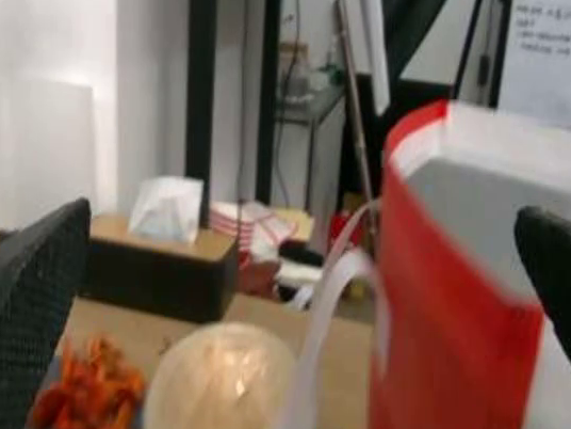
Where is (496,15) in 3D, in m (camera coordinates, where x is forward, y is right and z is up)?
(2.488, 1.004, 0.712)

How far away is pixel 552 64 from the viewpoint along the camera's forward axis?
2.441 m

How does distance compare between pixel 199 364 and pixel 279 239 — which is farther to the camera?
pixel 279 239

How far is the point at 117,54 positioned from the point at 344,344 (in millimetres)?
483

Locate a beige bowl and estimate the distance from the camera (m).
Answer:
(212, 413), 0.540 m

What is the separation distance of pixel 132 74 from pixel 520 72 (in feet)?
7.061

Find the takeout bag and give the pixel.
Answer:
[447,385]

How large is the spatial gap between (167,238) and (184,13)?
0.381 m

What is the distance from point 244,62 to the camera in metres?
1.280

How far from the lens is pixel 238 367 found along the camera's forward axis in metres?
0.572

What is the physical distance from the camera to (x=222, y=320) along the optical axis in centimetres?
76.5

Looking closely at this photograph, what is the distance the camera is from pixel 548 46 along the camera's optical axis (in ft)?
7.960

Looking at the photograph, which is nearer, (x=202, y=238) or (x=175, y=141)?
(x=202, y=238)

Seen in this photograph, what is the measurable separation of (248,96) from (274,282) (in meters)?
0.380

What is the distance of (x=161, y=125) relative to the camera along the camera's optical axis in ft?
3.155

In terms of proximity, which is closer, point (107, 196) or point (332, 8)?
point (107, 196)

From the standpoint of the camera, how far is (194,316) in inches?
29.13

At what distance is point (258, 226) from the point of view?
1316 mm

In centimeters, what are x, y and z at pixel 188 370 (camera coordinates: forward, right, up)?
(53.9, -10.3, -12.3)
